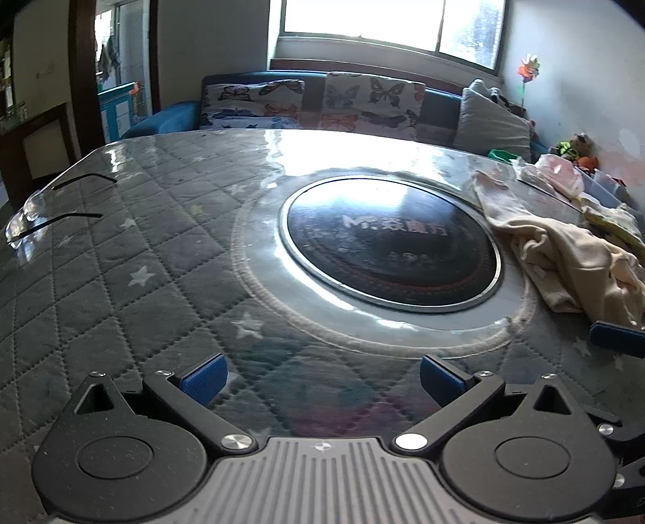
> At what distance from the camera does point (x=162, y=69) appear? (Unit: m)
1.427 meters
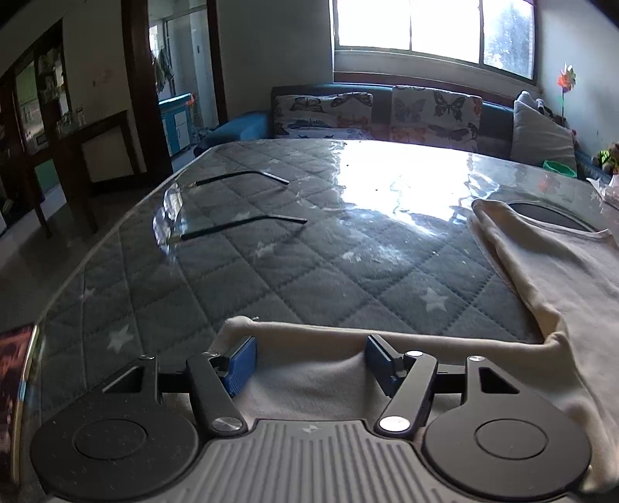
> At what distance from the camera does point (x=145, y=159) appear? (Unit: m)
2.101 meters
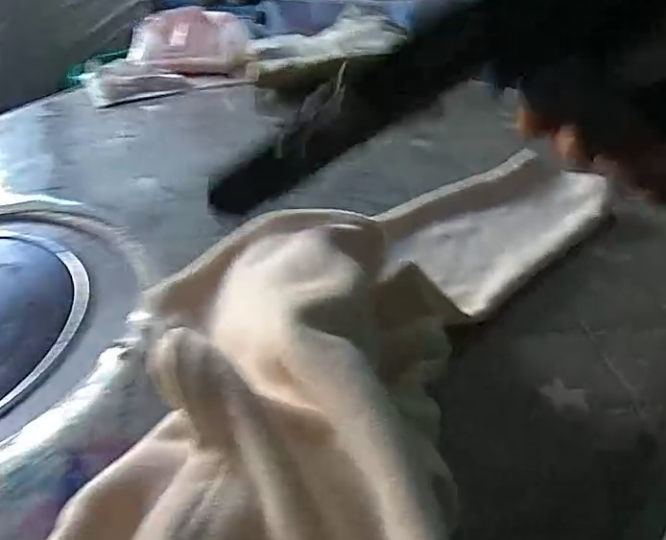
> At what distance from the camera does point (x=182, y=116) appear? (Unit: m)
0.637 meters
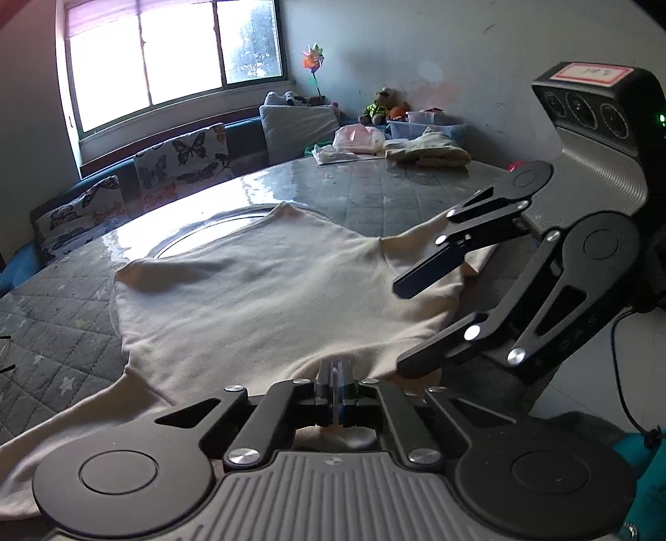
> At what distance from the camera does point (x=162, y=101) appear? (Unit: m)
2.011 meters
